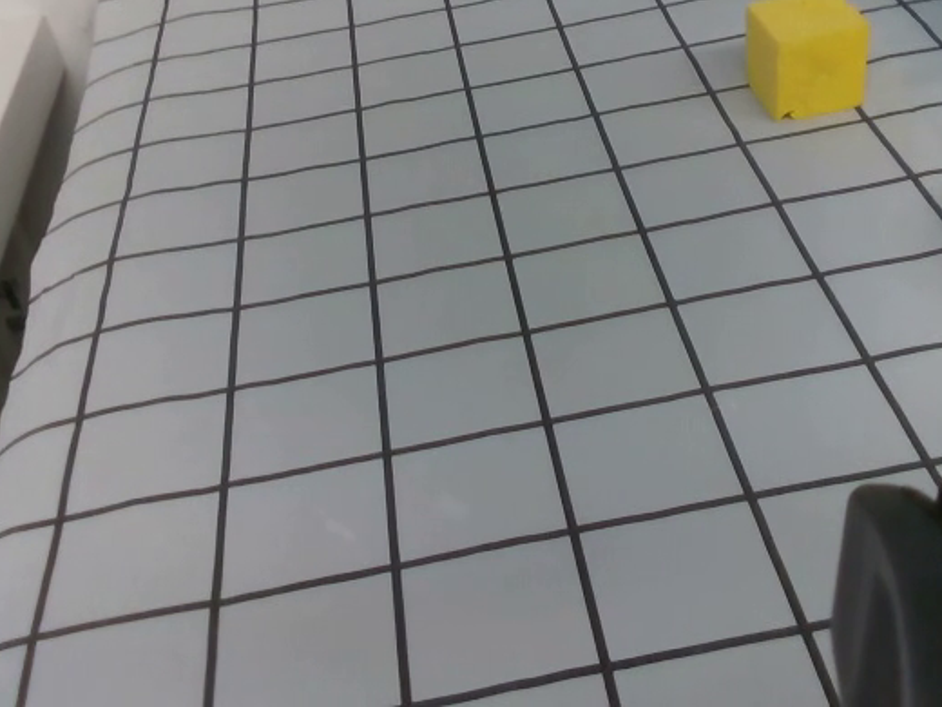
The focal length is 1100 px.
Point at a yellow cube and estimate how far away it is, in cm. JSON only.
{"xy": [810, 37], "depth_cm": 41.7}
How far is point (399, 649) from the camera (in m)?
0.276
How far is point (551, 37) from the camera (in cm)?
51.9
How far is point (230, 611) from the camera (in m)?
0.291
